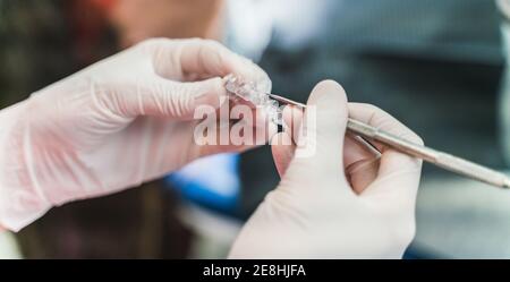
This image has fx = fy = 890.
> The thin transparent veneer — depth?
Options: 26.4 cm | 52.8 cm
52.8 cm
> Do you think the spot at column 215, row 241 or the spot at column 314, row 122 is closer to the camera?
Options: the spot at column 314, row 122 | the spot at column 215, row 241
the spot at column 314, row 122
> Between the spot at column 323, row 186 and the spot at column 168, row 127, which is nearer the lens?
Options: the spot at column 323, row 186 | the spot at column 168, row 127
the spot at column 323, row 186
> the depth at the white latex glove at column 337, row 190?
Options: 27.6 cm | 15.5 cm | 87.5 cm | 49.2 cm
49.2 cm
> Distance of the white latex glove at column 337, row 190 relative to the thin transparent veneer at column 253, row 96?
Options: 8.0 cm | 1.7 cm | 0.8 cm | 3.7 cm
8.0 cm
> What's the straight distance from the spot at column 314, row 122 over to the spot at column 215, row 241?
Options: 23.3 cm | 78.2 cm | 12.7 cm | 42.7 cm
23.3 cm
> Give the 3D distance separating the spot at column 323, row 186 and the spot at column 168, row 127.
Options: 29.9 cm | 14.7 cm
14.7 cm
